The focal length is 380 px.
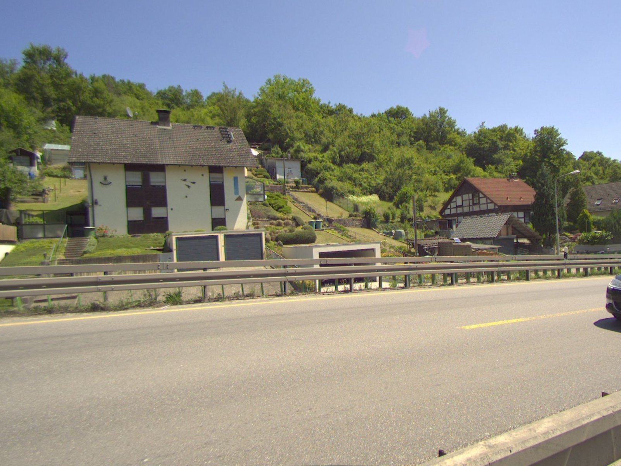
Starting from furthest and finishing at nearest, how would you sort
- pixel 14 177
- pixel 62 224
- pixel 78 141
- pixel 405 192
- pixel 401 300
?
pixel 405 192 > pixel 14 177 > pixel 78 141 > pixel 62 224 > pixel 401 300

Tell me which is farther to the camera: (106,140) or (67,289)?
(106,140)

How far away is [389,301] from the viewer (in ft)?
27.2

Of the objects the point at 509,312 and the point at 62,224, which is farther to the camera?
the point at 62,224

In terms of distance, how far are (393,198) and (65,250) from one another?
41191 mm

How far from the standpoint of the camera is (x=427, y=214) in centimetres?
4937

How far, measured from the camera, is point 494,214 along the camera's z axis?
124 feet

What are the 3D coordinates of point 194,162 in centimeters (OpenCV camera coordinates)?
(-991, -577, 3368)

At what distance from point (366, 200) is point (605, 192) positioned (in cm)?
3910

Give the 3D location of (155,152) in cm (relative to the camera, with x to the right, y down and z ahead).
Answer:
(-1284, -644, 3282)

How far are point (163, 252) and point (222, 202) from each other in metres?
10.6

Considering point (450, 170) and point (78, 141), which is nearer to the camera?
point (78, 141)

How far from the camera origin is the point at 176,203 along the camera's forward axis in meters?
33.1

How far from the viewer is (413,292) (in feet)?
31.8

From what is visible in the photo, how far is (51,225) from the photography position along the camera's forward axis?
2866cm

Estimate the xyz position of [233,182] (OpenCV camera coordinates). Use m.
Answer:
(-6.88, -4.33, 34.95)

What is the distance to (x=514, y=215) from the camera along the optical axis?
3709 cm

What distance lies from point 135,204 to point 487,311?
3043 cm

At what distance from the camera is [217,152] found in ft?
115

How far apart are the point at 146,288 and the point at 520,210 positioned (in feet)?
158

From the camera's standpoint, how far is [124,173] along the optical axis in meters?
31.7

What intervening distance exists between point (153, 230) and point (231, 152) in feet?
31.8

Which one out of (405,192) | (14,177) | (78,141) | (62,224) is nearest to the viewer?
(62,224)
